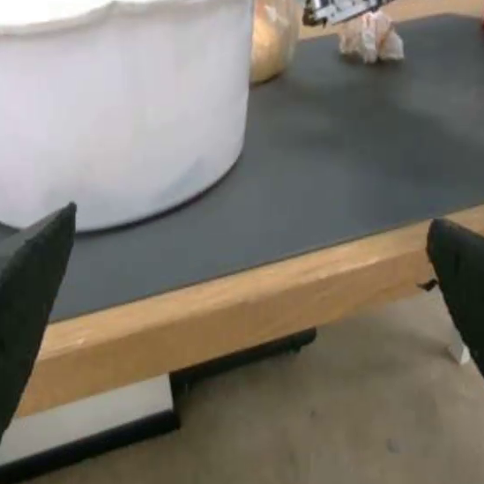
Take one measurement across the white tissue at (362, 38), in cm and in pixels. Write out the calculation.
Actual size ~ 6.6 cm
Edge pixels: (339, 41), (398, 34)
Size in the image = sqrt((398 - 339)**2 + (41 - 34)**2) = 59 px
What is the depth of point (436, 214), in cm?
22.2
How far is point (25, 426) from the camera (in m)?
1.072
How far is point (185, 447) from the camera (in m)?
1.084
